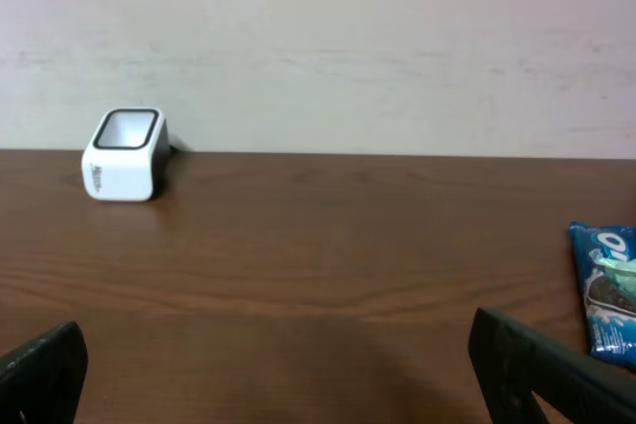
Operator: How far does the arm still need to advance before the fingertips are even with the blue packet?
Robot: 16.2 cm
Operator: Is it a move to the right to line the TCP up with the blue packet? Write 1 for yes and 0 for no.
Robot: 1
